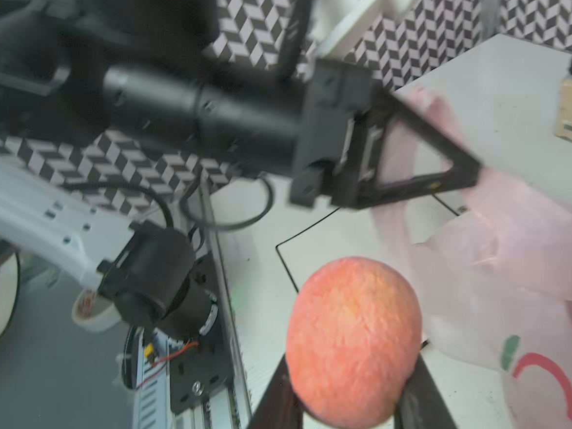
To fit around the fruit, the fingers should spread 3.0 centimetres.
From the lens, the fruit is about 7.0 centimetres away.
